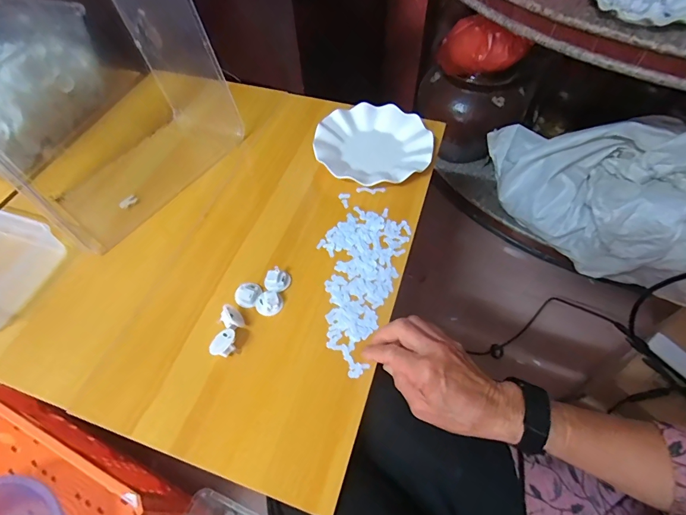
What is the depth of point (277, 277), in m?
0.47
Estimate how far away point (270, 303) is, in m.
0.46
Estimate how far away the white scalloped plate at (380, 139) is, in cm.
61.5
